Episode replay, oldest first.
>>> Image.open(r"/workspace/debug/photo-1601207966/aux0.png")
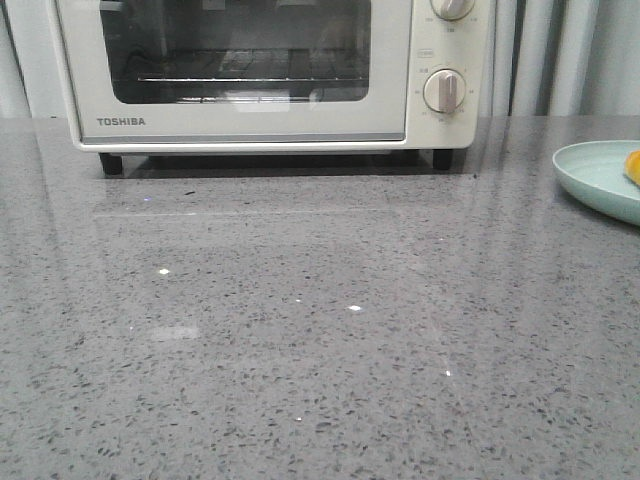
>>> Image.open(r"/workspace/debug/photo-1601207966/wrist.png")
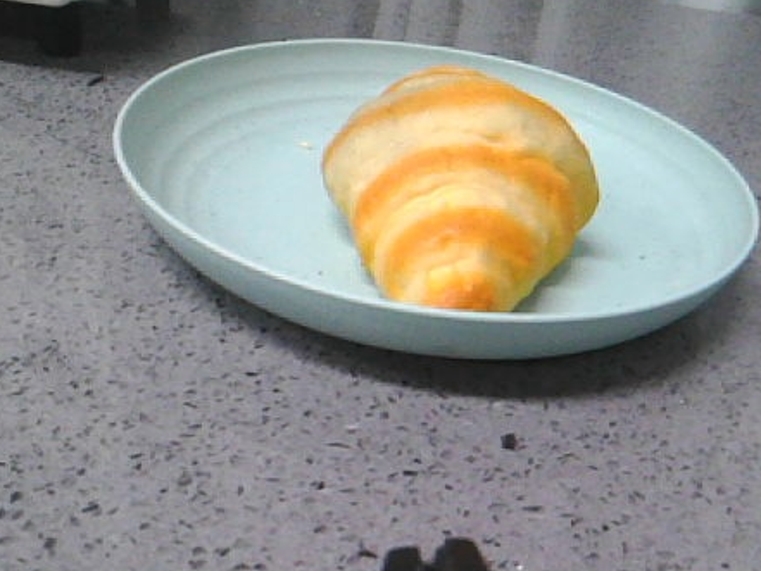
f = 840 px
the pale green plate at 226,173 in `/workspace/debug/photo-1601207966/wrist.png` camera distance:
29.3 cm
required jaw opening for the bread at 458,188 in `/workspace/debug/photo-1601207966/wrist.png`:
7.6 cm
